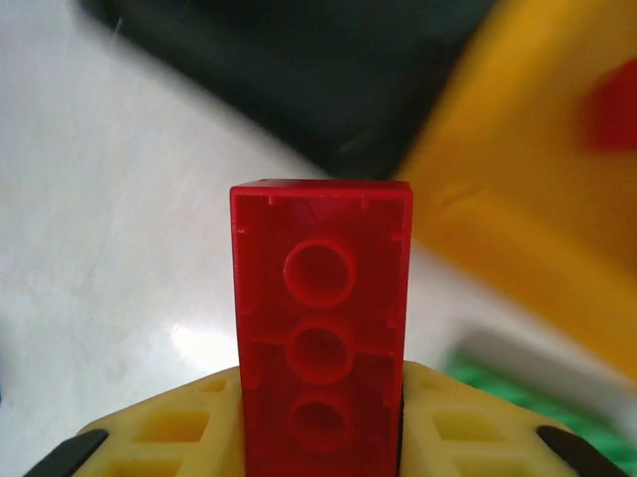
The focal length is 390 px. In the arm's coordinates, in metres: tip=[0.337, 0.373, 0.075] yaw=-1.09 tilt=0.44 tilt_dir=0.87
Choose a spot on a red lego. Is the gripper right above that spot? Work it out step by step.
Red lego: pixel (321, 245)
Spot straight below the gripper: (320, 387)
Offset right in the image ≈ 0.005 m
Offset up in the image ≈ 0.035 m
Image right, in the arm's axes = (cos(yaw), sin(yaw)) = (cos(-1.09), sin(-1.09)) = (0.462, -0.887)
Image up, in the arm's axes = (-sin(yaw), cos(yaw)) = (0.887, 0.462)
Move = offset right × image right + offset up × image up = 0.005 × (0.462, -0.887) + 0.035 × (0.887, 0.462) = (0.033, 0.012) m
Goal = tip + move = (0.337, 0.373) + (0.033, 0.012) = (0.370, 0.385) m
Distance to move = √(0.033² + 0.012²) = 0.035 m
Lined up (within 0.02 m)? 0.035 ≥ 0.02, so no
